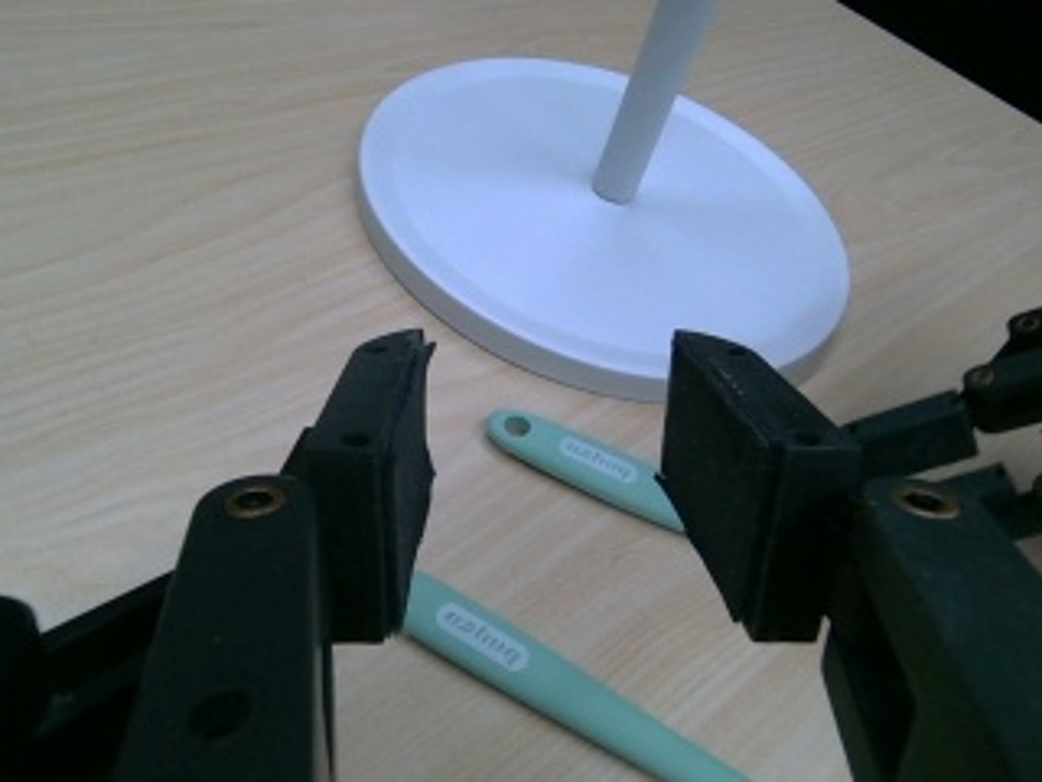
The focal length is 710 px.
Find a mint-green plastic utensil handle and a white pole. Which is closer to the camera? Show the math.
Mint-green plastic utensil handle: at (470, 637), depth: about 17.0 cm
White pole: at (662, 89), depth: about 25.8 cm
Depths: 17.0 < 25.8
Answer: mint-green plastic utensil handle
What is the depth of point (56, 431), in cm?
18.8
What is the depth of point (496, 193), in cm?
27.8
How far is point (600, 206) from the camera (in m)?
0.289
